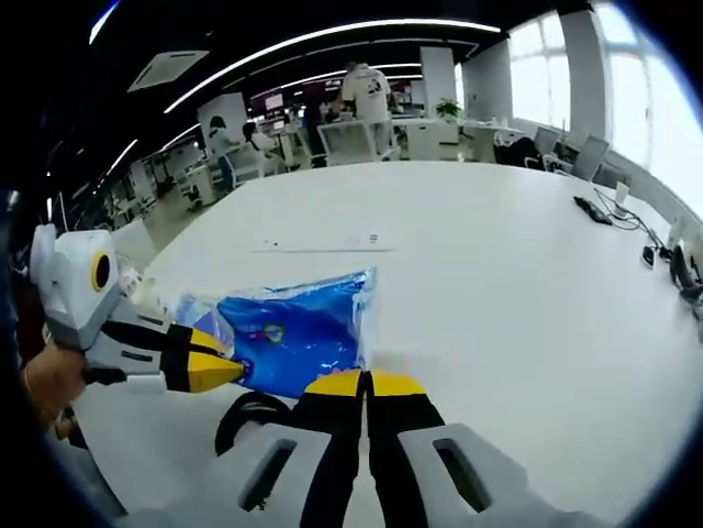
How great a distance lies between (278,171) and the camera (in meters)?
2.727

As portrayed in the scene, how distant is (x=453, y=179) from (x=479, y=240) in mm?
334

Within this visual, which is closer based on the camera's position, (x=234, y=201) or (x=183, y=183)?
(x=234, y=201)

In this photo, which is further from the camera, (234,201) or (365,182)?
(234,201)

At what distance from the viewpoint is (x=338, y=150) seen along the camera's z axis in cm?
176.9

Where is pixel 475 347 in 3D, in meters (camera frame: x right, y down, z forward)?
(0.124, 0.087, 0.224)

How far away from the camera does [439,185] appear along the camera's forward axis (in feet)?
1.944

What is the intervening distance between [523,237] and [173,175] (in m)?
6.188

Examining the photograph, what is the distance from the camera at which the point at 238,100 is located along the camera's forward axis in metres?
4.052

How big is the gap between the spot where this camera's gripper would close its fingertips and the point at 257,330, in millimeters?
103

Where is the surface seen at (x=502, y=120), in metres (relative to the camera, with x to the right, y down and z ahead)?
(1.904, -2.001, 2.239)

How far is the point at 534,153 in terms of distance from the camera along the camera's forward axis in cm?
156.0

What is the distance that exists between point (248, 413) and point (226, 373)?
0.085m

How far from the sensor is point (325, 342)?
0.505 feet

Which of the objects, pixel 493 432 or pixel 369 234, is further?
pixel 369 234

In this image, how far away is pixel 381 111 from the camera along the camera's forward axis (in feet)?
6.696

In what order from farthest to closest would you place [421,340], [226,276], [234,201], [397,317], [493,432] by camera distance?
[234,201], [226,276], [397,317], [421,340], [493,432]

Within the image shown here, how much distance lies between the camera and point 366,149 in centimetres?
168.7

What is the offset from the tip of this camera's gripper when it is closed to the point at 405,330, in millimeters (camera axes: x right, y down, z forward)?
(39, 17, 130)

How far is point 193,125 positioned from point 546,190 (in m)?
6.852

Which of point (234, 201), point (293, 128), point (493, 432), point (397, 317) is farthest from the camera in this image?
point (293, 128)

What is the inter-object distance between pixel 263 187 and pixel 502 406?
3.170 ft

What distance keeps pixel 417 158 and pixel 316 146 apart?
128.8 cm

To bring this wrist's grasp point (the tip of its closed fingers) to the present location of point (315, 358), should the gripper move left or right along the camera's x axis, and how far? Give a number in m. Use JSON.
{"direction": "left", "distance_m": 0.044}

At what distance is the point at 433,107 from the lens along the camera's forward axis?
421.1 centimetres

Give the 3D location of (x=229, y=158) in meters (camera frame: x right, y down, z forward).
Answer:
(-1.718, -1.406, 2.390)

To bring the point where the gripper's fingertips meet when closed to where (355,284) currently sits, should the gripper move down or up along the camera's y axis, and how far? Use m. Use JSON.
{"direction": "up", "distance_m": 0.043}
